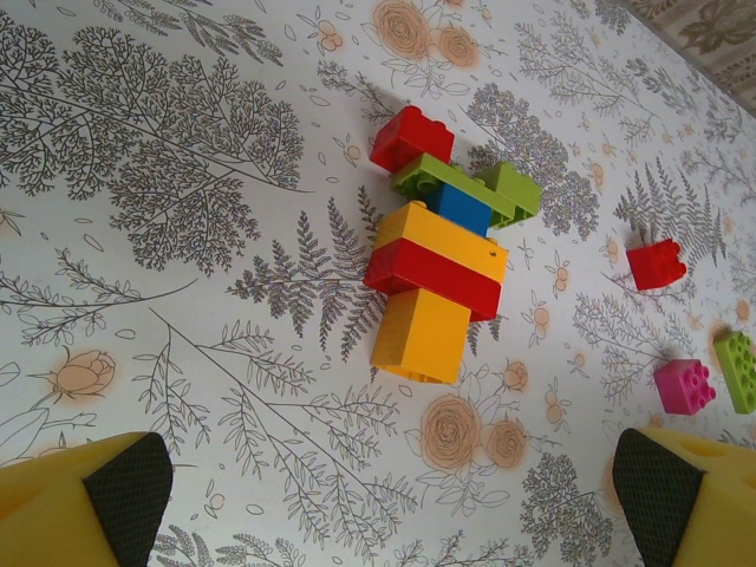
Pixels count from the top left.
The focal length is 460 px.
[request] After a horizontal flip of this photo, the magenta square would be on which side of the gripper: right or left?
[reply] Left
[request] Which piece, right or left, would the magenta square land in if the picture were sliced top to bottom at a point between the lime-green brick @ (x=502, y=177) and the magenta square?
[reply] Right
[request] A scan reads the image's pixels row by row starting from the bottom. Which does it reach first, the magenta square or the lime-green brick @ (x=502, y=177)?
[reply] The magenta square
[request] Sweeping upward from the bottom border of the picture, would the blue brick @ (x=447, y=201) be reached before the magenta square?
[reply] No
